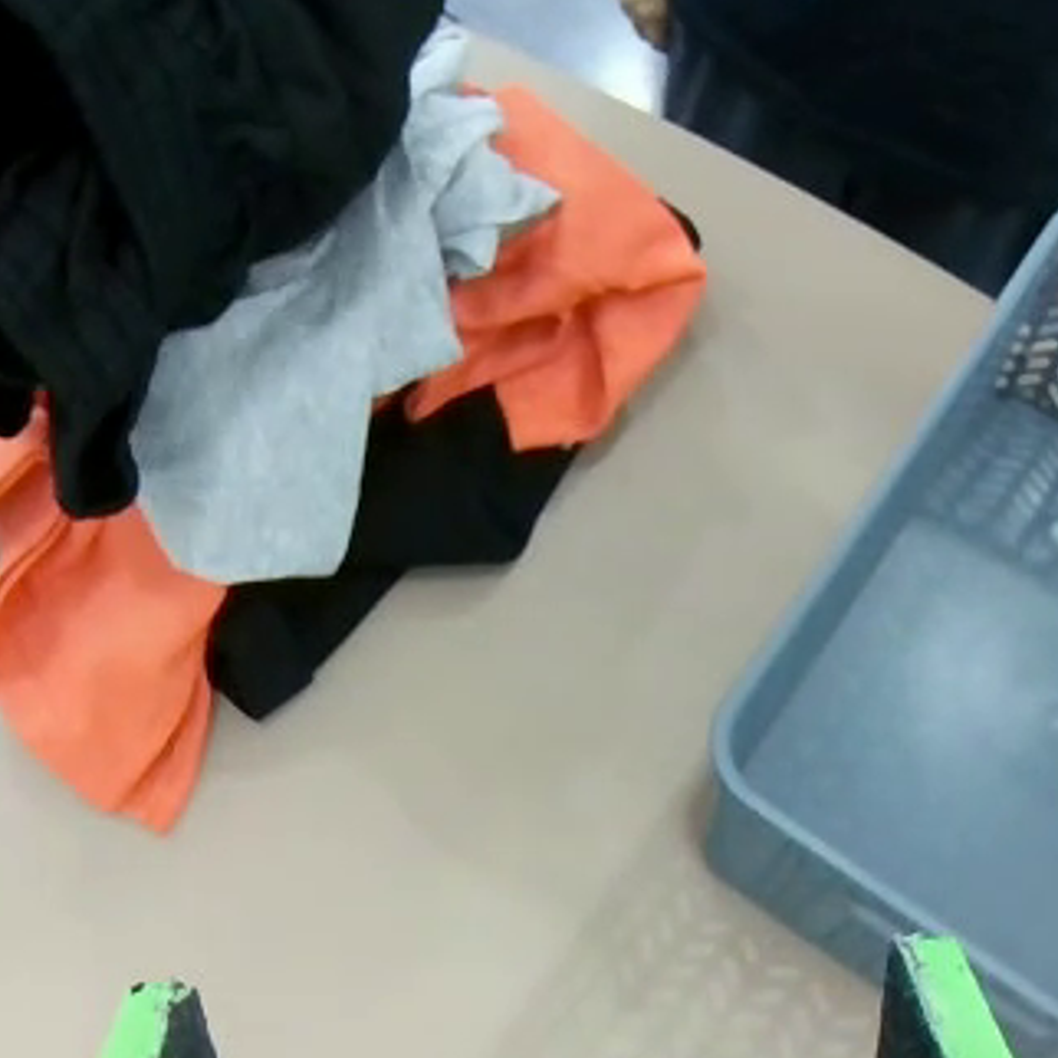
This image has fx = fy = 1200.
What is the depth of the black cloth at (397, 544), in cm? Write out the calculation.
Actual span ~ 15.9 cm
Opposite edges: (254, 717), (501, 421)
Apparent span = sqrt((501 - 254)**2 + (717 - 421)**2) = 386 px
Distance from the camera = focal length * actual span / apparent span = 1200 * 15.9 / 386 = 49.4 cm
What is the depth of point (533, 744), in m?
0.48
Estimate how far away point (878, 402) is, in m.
0.55
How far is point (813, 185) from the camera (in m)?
0.80
